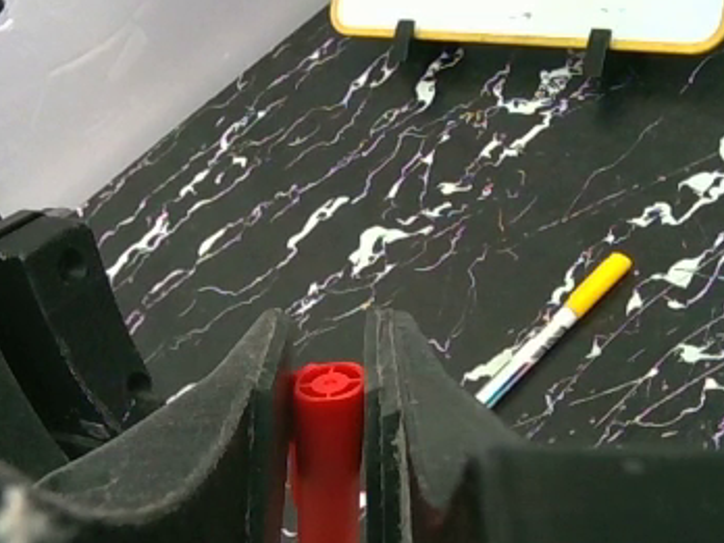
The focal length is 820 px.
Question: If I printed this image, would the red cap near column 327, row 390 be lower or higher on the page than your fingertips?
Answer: Lower

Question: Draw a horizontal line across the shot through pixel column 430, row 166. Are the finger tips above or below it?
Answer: Below

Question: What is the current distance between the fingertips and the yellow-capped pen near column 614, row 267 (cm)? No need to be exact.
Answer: 31 cm

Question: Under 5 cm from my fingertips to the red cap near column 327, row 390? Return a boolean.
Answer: True

